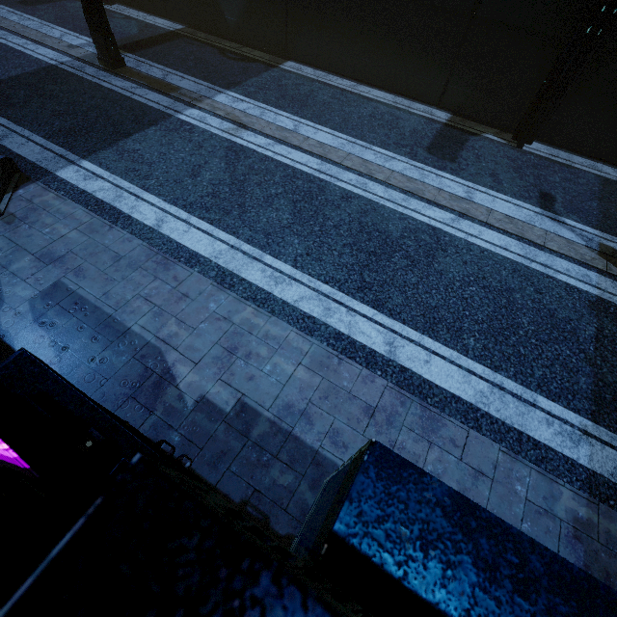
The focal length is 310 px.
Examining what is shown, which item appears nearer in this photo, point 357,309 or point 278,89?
point 357,309

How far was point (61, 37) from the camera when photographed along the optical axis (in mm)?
11062

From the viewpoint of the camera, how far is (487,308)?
5.55m

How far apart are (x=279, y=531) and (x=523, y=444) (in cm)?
343

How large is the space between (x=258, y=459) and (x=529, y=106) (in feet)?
37.2

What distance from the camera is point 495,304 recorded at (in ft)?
18.4

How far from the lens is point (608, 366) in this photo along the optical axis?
5055mm

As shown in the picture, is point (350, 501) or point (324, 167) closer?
point (350, 501)

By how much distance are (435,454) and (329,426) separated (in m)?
1.43

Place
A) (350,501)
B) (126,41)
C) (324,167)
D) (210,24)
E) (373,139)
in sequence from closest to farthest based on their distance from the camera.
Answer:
(350,501) < (324,167) < (373,139) < (126,41) < (210,24)

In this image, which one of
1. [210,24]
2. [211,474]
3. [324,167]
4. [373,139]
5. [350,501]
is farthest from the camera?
[210,24]

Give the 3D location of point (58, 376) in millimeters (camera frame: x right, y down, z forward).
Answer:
(-1623, 441, 2002)

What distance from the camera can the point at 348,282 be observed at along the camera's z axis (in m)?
5.61

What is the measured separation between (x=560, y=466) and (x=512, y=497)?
2.94ft

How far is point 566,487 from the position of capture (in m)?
3.97

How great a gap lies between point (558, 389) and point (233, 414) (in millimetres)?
4889

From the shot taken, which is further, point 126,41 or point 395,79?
point 126,41

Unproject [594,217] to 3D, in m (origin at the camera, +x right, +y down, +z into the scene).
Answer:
(6.87, -2.19, 7.41)

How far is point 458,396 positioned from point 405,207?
4361mm

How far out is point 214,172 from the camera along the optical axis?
7.20 metres

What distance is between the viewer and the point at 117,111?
27.6 feet

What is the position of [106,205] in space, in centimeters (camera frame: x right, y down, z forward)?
(-409, -208, 625)

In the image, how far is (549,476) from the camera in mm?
4023
